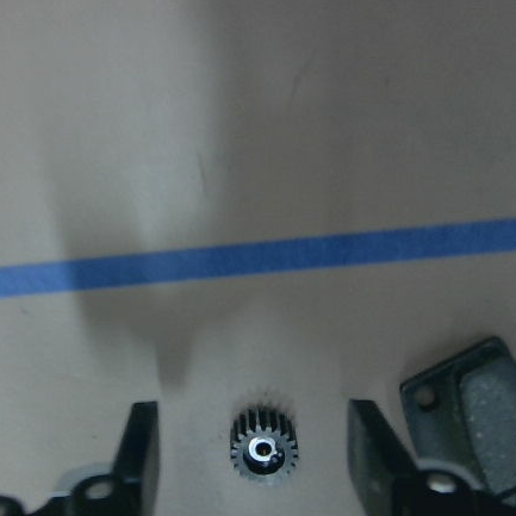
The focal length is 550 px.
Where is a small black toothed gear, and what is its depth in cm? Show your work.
Location: (262, 435)
Opposite edges: (264, 405), (264, 483)
Span in pixels = 483 − 405 = 78 px
Physical span ≈ 2.4 cm
Distance from the camera = focal length × physical span / span in pixels = 550 × 2.4 / 78 = 16.9 cm
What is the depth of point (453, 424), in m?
0.170
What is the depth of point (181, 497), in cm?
18.8
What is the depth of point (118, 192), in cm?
16.4
